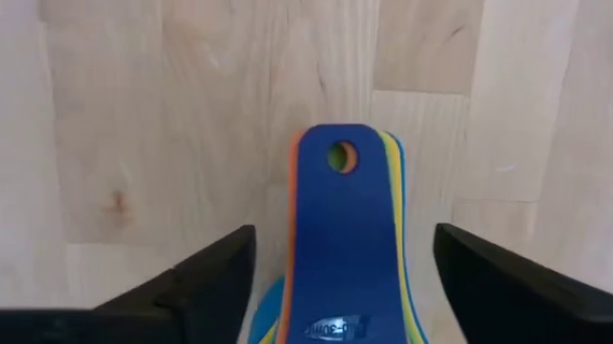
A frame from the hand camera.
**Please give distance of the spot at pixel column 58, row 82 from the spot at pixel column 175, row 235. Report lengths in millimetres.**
That's roughly 84 mm.

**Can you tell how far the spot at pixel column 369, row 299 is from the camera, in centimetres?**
Roughly 10.0 cm.

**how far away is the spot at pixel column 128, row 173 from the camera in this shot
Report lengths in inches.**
About 6.3 in from the camera.

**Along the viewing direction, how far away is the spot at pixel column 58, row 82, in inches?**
It's about 5.9 in away.

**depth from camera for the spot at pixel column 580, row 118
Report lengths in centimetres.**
Its depth is about 16.9 cm.

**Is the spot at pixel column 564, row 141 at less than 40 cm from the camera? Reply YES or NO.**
YES

